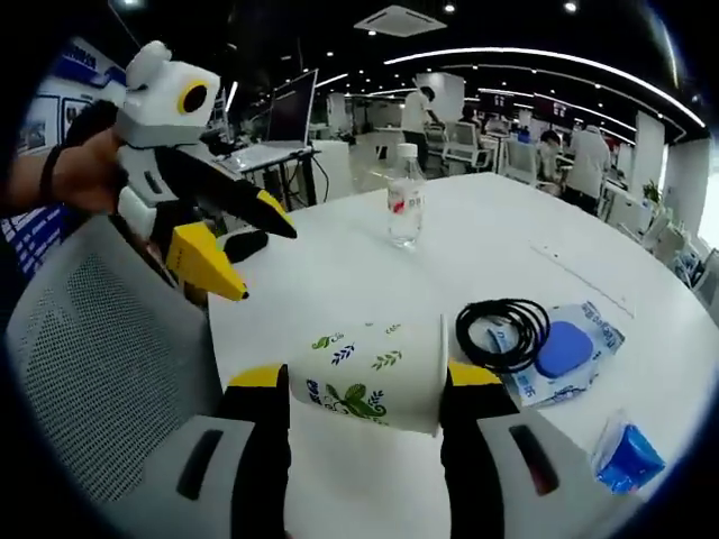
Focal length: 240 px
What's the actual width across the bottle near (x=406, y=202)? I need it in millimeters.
about 55 mm
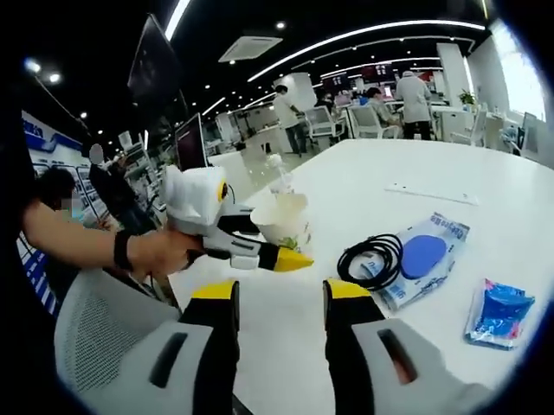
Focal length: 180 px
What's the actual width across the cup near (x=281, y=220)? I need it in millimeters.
about 64 mm
